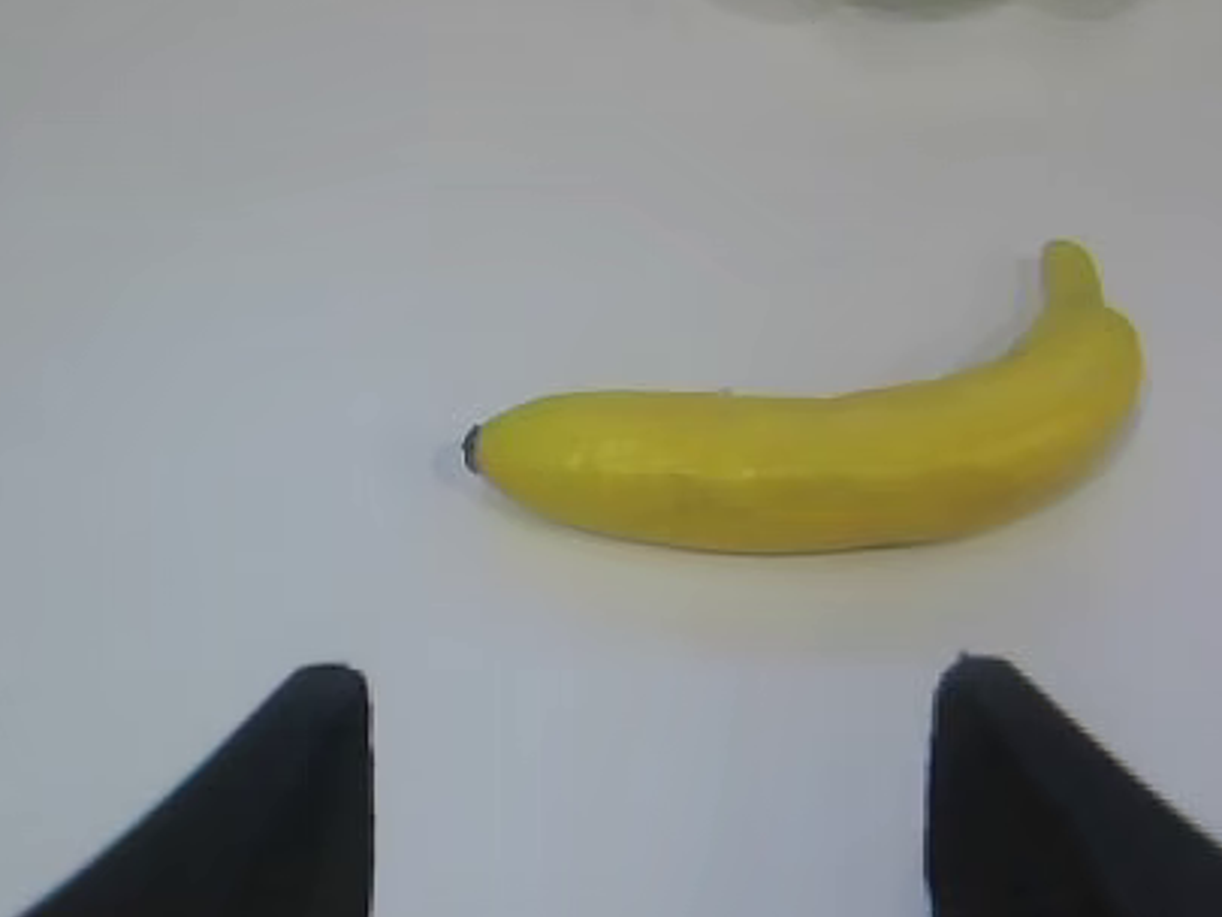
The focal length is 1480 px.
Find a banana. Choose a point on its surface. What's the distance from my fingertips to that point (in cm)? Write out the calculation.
Where the fingertips would meet: pixel (649, 770), depth ≈ 12.0 cm
Banana: pixel (945, 456), depth ≈ 37.5 cm
Forward = object depth - fingertip depth = 37.5 - 12.0 = 25.5 cm
Right of the fingertips ≈ 8.0 cm
Down from the fingertips ≈ -1.2 cm
Distance = sqrt(forward^2 + right^2 + down^2) = sqrt(25.5^2 + 8.0^2 + (-1.2)^2) = 26.8 cm
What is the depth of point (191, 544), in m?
0.398
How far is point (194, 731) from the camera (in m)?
0.365
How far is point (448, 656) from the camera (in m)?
0.379
